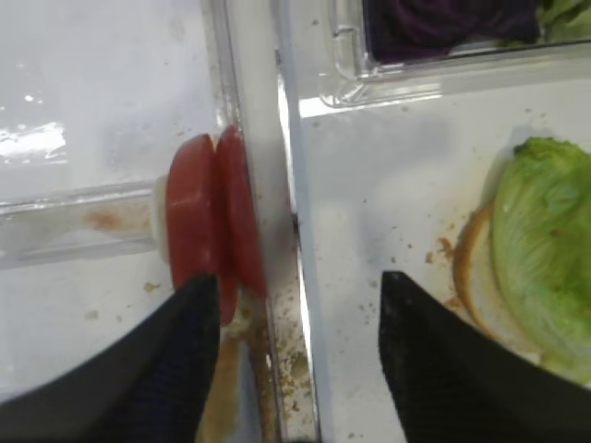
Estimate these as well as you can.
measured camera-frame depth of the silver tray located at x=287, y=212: 0.247 m
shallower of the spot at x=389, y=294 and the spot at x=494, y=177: the spot at x=389, y=294
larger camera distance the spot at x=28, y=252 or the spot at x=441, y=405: the spot at x=28, y=252
